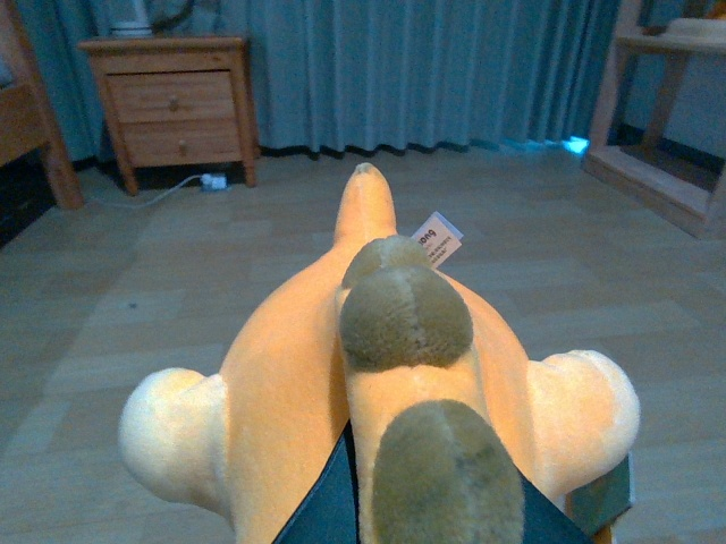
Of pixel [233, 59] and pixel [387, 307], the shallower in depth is pixel [387, 307].
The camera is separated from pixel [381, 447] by 6.8 centimeters.
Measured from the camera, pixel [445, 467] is 6.0 centimeters away.
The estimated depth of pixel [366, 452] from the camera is 7.0 centimeters.
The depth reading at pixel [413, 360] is 7.5 centimeters.
